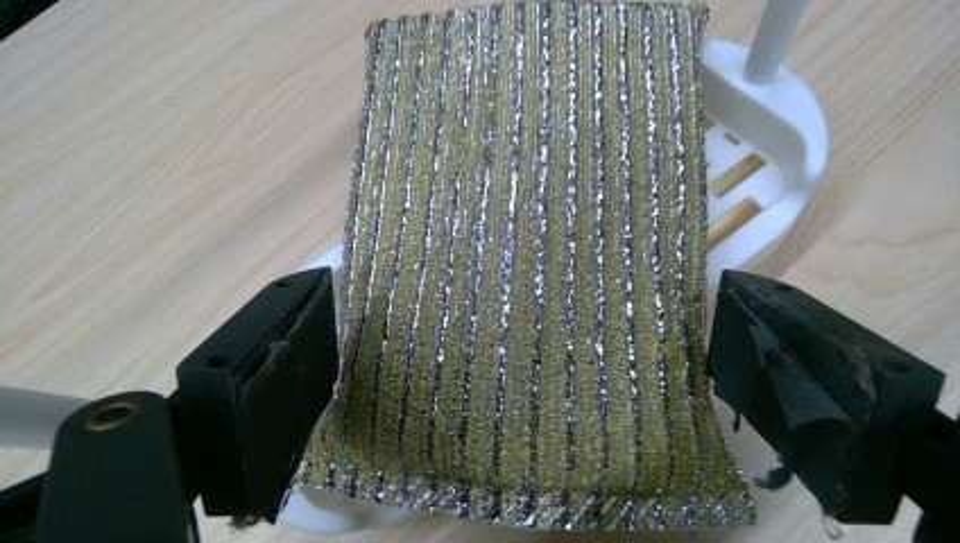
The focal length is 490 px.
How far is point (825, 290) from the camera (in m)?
0.128
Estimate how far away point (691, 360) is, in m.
0.088
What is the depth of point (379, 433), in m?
0.092
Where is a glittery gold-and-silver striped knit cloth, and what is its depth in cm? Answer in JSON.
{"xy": [517, 415], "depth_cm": 8.8}
